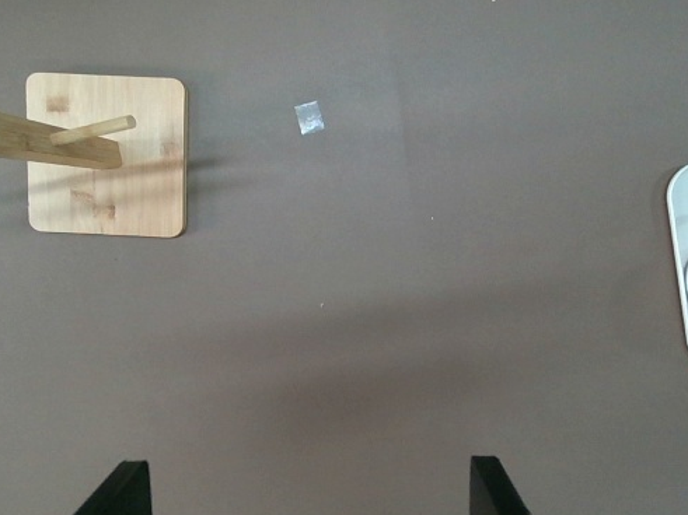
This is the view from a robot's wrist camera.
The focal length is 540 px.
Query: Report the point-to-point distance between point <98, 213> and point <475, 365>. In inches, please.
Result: ~16.6 in
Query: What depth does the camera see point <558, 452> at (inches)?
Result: ~22.8 in
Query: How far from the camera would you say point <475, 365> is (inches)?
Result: ~22.5 in
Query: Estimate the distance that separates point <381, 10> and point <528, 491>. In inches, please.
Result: ~20.8 in
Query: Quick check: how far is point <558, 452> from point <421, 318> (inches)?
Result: ~8.3 in
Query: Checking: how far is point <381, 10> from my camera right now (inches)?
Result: ~21.2 in
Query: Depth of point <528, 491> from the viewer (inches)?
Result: ~23.0 in
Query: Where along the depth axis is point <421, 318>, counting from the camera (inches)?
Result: ~22.4 in
